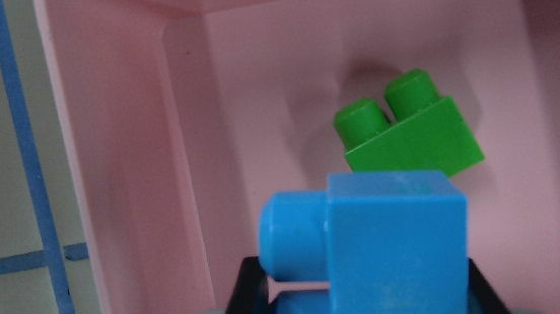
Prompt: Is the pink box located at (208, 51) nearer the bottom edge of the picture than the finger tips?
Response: no

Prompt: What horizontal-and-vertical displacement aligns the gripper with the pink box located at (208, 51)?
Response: left 8.3 cm, then up 7.7 cm

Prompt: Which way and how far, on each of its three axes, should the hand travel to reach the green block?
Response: right 4.0 cm, then up 3.3 cm, then forward 8.7 cm

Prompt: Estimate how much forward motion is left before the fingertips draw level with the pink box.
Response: 12.4 cm

